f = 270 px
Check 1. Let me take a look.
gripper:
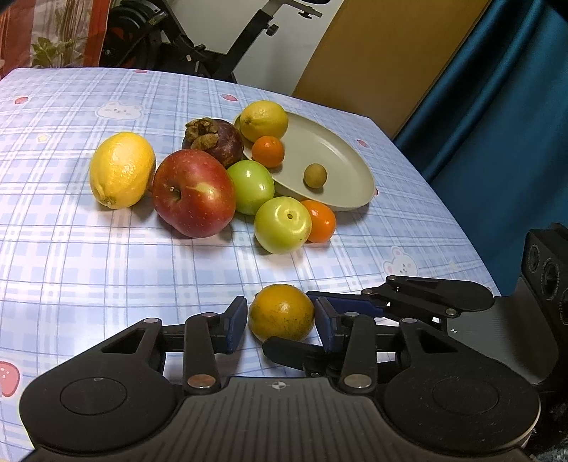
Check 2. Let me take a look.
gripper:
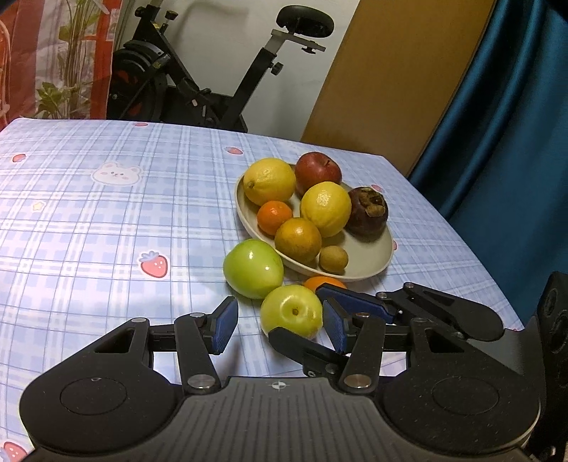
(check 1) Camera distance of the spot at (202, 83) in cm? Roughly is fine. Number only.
39
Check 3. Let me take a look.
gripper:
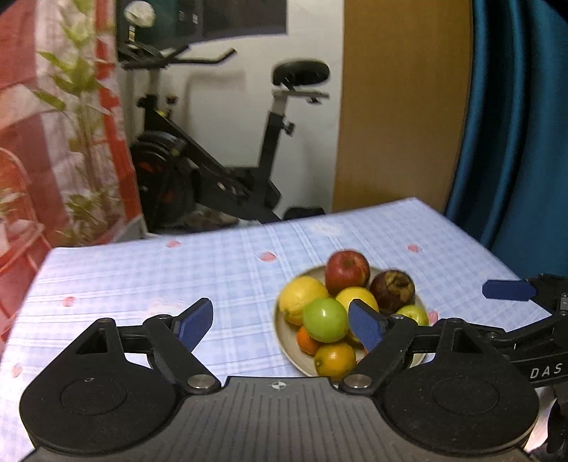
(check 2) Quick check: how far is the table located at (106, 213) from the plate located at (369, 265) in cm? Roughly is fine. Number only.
28
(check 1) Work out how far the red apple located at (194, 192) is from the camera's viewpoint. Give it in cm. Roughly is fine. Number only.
16
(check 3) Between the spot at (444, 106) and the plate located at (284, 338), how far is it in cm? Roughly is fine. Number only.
59
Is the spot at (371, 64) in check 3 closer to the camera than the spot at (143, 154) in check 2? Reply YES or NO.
NO.
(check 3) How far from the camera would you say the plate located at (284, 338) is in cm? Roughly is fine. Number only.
28
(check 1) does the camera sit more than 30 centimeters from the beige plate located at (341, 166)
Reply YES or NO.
YES.
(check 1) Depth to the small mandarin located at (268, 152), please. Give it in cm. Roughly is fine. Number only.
27
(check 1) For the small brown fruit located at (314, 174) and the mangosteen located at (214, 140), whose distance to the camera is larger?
small brown fruit
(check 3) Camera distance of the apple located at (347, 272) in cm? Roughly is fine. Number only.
29
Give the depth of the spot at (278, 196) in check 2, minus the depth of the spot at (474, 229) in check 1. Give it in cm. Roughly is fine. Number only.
-20
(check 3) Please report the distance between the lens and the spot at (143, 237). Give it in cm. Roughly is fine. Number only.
113
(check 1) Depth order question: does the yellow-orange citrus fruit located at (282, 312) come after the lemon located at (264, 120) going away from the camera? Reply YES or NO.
NO.
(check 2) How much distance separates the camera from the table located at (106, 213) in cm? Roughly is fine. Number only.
22
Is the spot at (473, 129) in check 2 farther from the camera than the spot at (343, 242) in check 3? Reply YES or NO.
YES.
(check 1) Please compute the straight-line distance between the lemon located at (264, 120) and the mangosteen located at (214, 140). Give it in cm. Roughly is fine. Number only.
9
